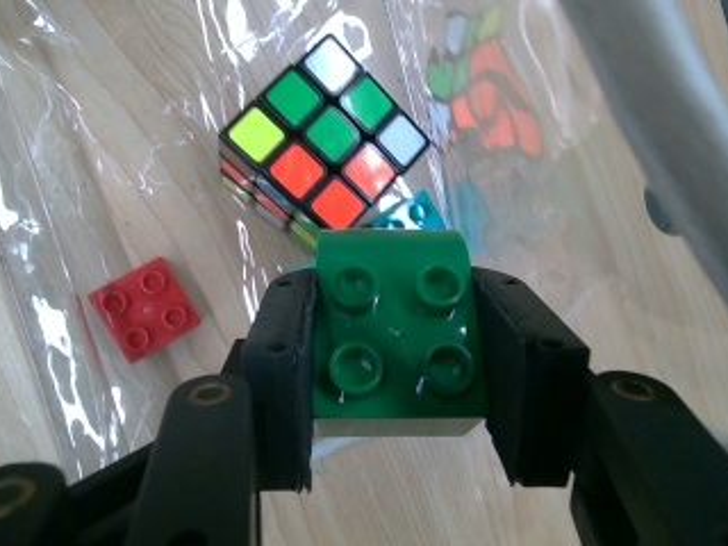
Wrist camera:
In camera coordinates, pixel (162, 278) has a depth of 19.1 centimeters.
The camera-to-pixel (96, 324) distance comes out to 20.3 centimeters.
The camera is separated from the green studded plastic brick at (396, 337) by 9.2 centimeters.
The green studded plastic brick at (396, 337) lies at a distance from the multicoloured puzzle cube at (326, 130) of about 10.6 centimeters.
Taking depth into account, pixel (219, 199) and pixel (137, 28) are 8.0 centimeters apart.
